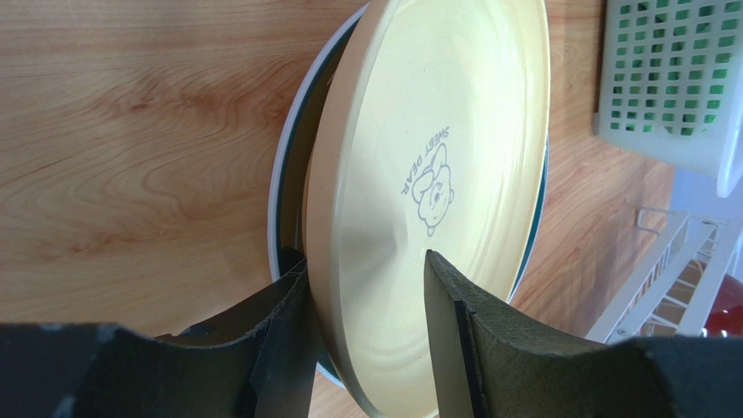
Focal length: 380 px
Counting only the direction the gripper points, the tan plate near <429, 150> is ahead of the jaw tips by 0.046 m.
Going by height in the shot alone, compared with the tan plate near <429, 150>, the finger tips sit lower.
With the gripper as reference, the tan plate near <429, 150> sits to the right.
